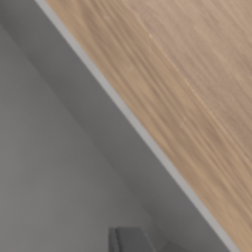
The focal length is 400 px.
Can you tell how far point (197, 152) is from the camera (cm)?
Roughly 30.5 cm from the viewpoint.

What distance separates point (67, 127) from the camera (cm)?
26.7 cm, roughly.

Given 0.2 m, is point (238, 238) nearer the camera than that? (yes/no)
No.

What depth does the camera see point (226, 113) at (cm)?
Maybe 140.6 cm.

